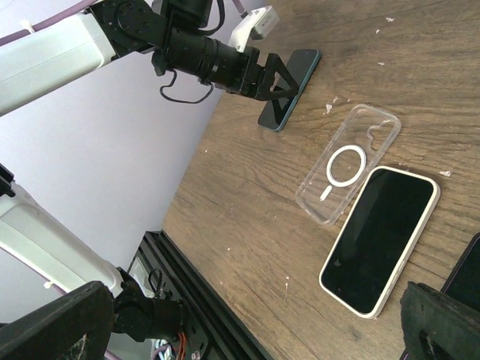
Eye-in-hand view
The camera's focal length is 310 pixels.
Prompt: Splitting the image down the middle, would the right piece hold more or less of the case seen at (363, 138) than the left piece?
A) more B) less
Response: A)

Prompt: Would taping a card over the left half of the image leave the black phone seen at (476, 282) mostly uncovered?
A) no B) yes
Response: B)

